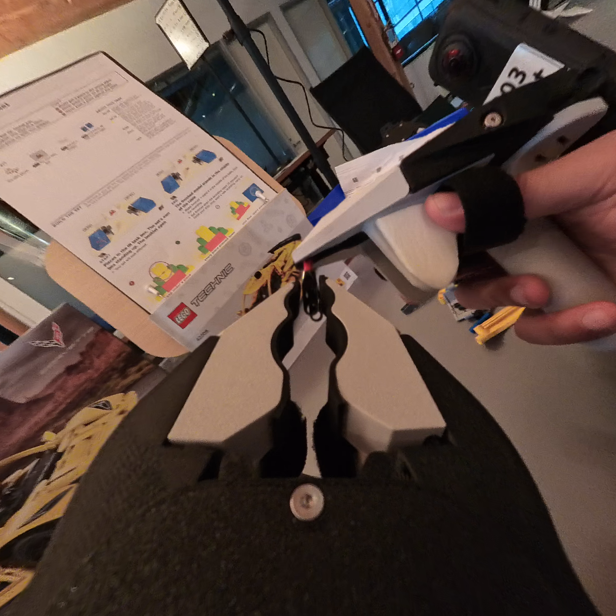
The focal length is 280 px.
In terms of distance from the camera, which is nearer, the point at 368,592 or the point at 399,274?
the point at 368,592

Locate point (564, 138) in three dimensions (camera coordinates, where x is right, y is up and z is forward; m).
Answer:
(0.116, 0.077, 0.124)

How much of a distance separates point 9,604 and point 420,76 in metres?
5.692

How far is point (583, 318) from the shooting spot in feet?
0.387

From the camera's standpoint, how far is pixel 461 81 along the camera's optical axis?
0.559 feet

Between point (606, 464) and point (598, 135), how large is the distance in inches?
6.92

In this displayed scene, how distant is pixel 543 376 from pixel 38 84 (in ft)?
2.453

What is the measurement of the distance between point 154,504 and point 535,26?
24.4 cm

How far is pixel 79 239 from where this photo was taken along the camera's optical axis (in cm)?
38.9

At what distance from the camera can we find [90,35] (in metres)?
2.990

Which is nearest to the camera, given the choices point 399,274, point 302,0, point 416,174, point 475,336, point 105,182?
point 416,174

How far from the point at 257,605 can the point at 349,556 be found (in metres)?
0.014

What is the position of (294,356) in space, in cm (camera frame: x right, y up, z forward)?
(-2.1, -7.6, 43.2)

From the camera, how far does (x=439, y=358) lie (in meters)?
0.273

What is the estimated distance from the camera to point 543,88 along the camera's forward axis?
4.26 inches

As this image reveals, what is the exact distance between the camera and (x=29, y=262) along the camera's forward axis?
3041 mm

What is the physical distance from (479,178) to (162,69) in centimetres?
461.5

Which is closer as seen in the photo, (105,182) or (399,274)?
(399,274)

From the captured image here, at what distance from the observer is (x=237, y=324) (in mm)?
101

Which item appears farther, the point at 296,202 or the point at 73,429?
the point at 296,202

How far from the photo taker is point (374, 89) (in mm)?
1289

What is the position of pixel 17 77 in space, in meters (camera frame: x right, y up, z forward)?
(-2.796, 2.214, 2.743)

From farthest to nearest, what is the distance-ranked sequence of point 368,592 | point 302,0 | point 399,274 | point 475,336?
1. point 302,0
2. point 475,336
3. point 399,274
4. point 368,592
